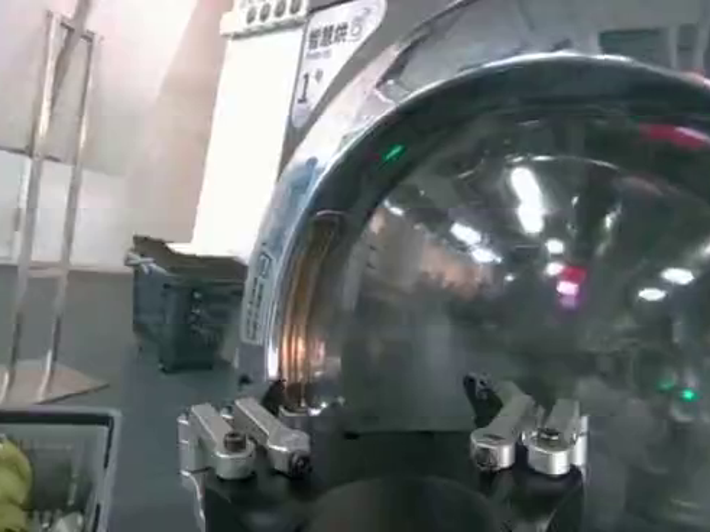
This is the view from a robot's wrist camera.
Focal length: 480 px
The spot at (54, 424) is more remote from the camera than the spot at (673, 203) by five hundred five millimetres.
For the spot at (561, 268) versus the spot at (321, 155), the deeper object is the spot at (321, 155).
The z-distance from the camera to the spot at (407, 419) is four hundred forty-six millimetres.
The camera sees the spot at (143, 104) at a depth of one thousand five hundred twenty-nine millimetres.
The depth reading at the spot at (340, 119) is four hundred nineteen millimetres.
